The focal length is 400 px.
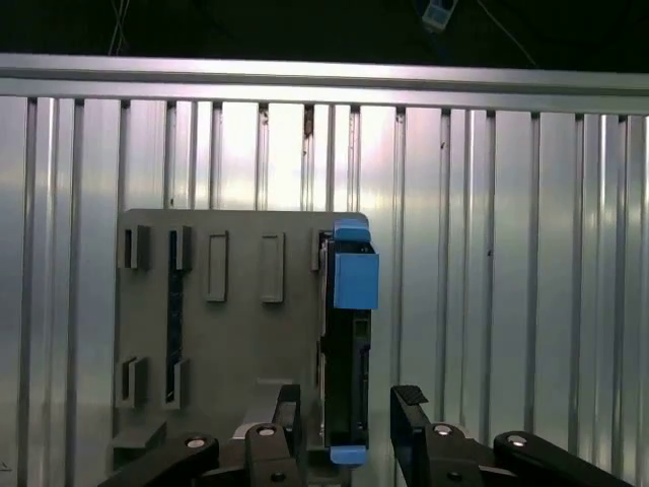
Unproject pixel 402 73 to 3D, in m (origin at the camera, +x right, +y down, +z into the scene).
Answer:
(0.070, -0.152, 0.349)

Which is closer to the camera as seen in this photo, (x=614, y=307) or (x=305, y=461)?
(x=305, y=461)

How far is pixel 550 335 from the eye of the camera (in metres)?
0.35

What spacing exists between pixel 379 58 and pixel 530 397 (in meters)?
1.09

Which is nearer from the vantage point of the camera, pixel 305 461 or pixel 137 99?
pixel 305 461

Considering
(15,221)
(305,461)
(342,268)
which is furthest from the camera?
(15,221)

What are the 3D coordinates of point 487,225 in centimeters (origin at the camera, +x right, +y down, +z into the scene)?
(14.7, -2.0, 35.7)

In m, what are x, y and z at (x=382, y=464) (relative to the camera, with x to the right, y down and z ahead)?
(0.053, 0.188, 0.347)

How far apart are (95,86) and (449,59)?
1111mm

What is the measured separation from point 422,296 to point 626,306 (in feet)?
0.60

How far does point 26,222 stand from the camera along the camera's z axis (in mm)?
345

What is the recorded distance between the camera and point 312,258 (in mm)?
310

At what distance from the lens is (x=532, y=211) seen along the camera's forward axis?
1.164 feet

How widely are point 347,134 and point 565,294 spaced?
0.783ft

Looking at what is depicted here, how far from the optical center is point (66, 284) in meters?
0.34

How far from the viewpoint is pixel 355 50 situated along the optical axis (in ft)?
3.91

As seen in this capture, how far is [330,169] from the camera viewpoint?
0.35 m

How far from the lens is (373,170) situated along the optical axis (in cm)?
35.1

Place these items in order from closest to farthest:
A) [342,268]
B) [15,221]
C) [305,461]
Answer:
[342,268] → [305,461] → [15,221]

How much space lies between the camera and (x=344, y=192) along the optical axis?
350mm

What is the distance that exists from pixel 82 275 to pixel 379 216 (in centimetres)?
26.2

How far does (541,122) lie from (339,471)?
33.9 cm
